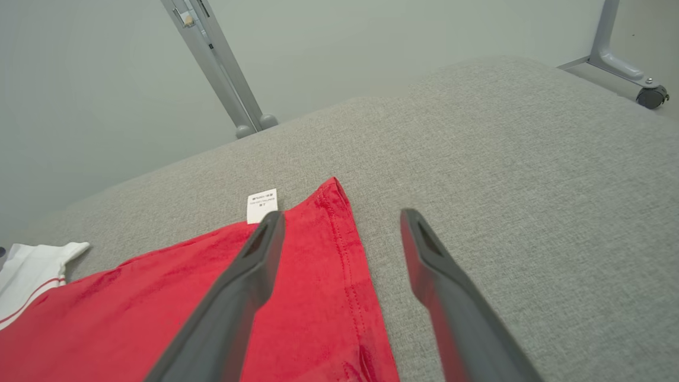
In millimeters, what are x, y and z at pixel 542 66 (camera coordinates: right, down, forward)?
(233, -144, 336)

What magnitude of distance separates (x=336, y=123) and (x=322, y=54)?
0.344m

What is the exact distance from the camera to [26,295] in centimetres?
25.9

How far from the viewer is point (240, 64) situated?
590mm

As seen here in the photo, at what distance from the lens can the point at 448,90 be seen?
335 mm

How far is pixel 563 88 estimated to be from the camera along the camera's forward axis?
0.294 metres

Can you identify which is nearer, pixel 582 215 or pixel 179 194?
pixel 582 215

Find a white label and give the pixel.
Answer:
[262,204]

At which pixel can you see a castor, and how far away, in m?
(652, 95), 0.726 m

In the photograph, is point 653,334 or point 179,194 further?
point 179,194

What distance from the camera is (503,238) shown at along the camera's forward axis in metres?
0.190

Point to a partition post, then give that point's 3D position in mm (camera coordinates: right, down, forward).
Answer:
(213, 60), at (-249, -258, 569)

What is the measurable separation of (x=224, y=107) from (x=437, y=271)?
64.9 cm

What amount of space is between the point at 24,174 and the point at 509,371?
88.3cm

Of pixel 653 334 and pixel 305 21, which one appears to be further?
pixel 305 21

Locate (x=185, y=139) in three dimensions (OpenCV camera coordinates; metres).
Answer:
(-0.346, -0.117, 0.643)

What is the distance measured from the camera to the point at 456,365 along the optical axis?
62 mm

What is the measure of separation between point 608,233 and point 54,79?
789mm

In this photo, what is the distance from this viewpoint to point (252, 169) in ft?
1.024

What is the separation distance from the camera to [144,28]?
0.499m
